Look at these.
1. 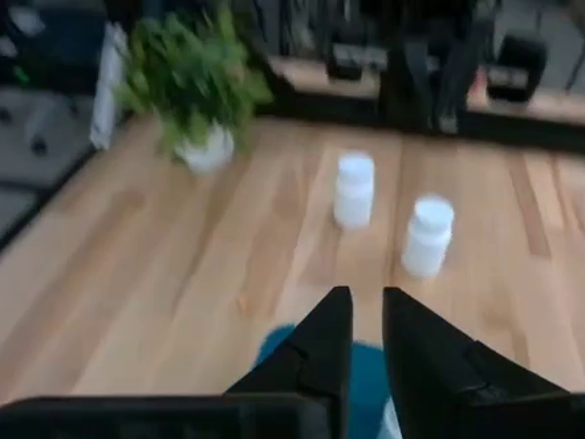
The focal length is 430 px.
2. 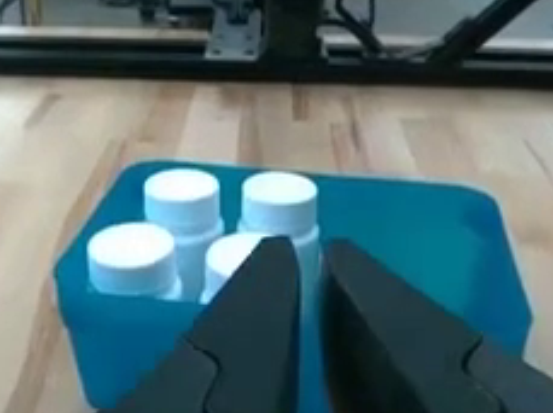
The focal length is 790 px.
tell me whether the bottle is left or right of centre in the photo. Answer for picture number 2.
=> Left.
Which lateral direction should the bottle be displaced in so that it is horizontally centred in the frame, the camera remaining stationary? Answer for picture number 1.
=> Left.
